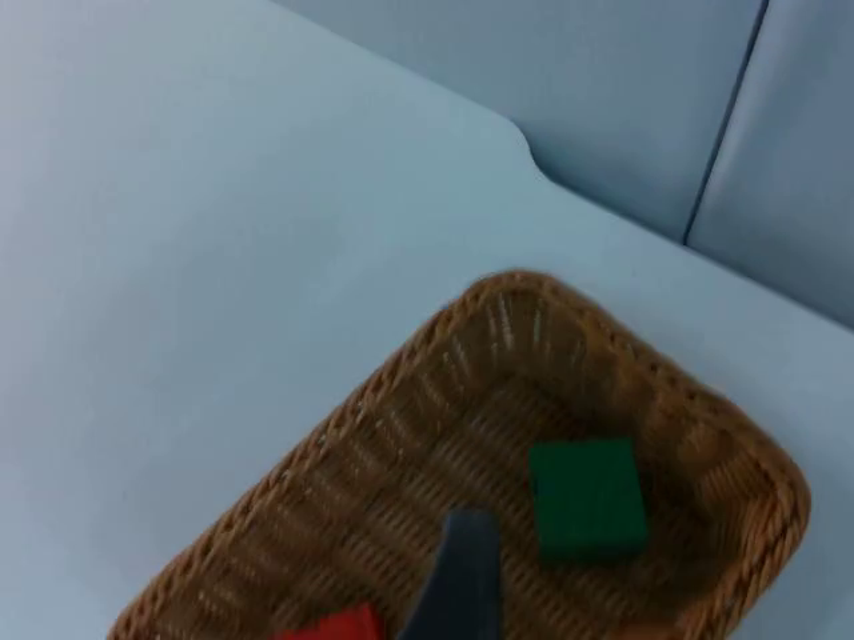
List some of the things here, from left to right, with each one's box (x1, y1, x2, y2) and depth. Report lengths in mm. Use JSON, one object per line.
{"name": "brown wicker basket", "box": [109, 272, 810, 640], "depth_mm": 423}
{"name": "green block", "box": [528, 439, 649, 563], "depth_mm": 365}

